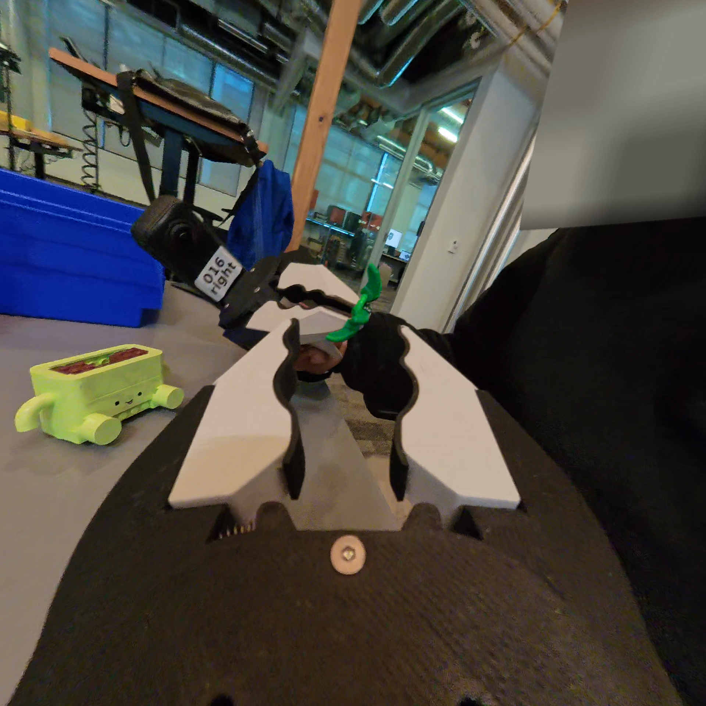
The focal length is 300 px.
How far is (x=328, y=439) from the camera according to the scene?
264mm

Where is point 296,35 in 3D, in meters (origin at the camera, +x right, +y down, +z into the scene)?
(-0.724, -4.071, 3.802)

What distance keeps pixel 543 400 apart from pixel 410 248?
502.2 cm

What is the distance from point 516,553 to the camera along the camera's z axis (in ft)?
0.177

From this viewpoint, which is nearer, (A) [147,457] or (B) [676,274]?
(A) [147,457]

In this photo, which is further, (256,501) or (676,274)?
(676,274)

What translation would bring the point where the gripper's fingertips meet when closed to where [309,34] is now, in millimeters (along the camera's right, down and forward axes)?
(-453, -3329, 2956)

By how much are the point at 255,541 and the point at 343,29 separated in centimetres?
315.1

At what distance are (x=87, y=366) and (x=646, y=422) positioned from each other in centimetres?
35.9

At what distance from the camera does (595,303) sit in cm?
24.5

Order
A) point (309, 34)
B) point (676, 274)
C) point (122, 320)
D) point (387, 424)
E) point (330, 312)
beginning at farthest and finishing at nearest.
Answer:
1. point (309, 34)
2. point (387, 424)
3. point (122, 320)
4. point (676, 274)
5. point (330, 312)

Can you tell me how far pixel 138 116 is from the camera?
3.793ft

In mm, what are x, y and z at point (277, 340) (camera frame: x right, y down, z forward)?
(-30, -5, 115)

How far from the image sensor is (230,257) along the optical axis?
0.851 feet

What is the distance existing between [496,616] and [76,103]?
7.084m

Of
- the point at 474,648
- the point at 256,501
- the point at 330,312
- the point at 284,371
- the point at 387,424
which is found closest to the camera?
the point at 474,648

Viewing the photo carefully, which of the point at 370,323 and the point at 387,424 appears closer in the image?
the point at 370,323

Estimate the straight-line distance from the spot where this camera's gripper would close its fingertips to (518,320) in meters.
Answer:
0.244

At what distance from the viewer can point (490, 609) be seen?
4.4cm

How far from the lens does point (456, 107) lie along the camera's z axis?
11.178 feet

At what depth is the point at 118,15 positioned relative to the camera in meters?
4.308

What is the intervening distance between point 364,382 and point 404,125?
5130 mm

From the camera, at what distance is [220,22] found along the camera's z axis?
380.8cm

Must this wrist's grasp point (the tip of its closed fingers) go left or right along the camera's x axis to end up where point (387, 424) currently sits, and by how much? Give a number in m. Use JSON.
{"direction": "right", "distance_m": 0.167}

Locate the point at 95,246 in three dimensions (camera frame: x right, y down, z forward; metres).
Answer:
(-0.237, -0.098, 0.272)

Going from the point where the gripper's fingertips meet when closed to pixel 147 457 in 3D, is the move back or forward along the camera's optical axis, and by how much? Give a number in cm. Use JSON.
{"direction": "back", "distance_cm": 8.2}

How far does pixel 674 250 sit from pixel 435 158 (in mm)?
4857
